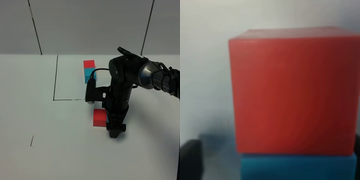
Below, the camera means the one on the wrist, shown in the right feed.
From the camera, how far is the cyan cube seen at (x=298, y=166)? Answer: ~8.0 cm
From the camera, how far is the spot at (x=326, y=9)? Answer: ~10.4 cm
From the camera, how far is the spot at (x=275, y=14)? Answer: ~10.5 cm
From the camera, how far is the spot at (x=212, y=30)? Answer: ~10.8 cm
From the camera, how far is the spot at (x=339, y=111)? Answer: ~7.3 cm
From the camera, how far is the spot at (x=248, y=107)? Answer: ~7.3 cm
